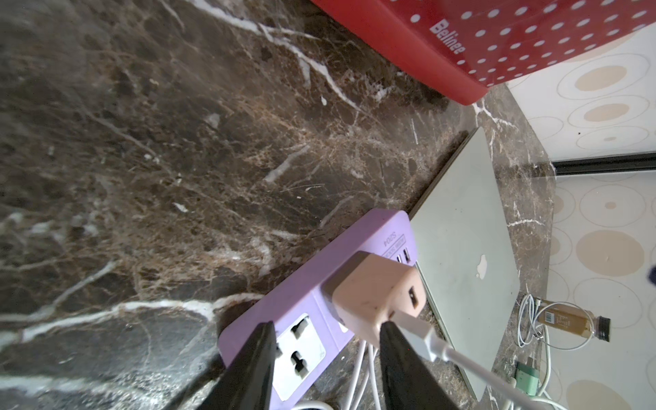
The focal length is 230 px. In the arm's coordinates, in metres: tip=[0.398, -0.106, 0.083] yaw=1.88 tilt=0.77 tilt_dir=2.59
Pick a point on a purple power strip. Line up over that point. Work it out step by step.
Purple power strip: pixel (311, 270)
Where the gripper would land: (265, 290)
Offset right in the image ~ 0.027 m
Offset up in the image ~ 0.009 m
Image right, in the arm's axes = (cos(yaw), sin(yaw)) = (cos(1.88), sin(1.88)) = (-0.304, 0.953)
Image up, in the arm's axes = (-sin(yaw), cos(yaw)) = (-0.953, -0.304)
Move = offset right * image right + offset up * image up = 0.027 * (-0.304, 0.953) + 0.009 * (-0.953, -0.304) = (-0.017, 0.023) m
New position = tip + move = (0.398, -0.106) + (-0.017, 0.023) = (0.381, -0.083) m
Length of the move = sqrt((-0.017)**2 + 0.023**2) = 0.029 m
Lined up to begin with (within 0.02 m)? 0.029 >= 0.02, so no
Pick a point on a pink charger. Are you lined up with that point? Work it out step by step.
Pink charger: pixel (373, 294)
Where the gripper would land: (265, 290)
Offset right in the image ~ 0.035 m
Offset up in the image ~ 0.007 m
Image right, in the arm's axes = (cos(yaw), sin(yaw)) = (cos(1.88), sin(1.88)) = (-0.304, 0.953)
Image up, in the arm's axes = (-sin(yaw), cos(yaw)) = (-0.953, -0.304)
Move = offset right * image right + offset up * image up = 0.035 * (-0.304, 0.953) + 0.007 * (-0.953, -0.304) = (-0.017, 0.031) m
New position = tip + move = (0.398, -0.106) + (-0.017, 0.031) = (0.381, -0.075) m
Length of the move = sqrt((-0.017)**2 + 0.031**2) = 0.035 m
Lined up (within 0.02 m)? 0.035 >= 0.02, so no
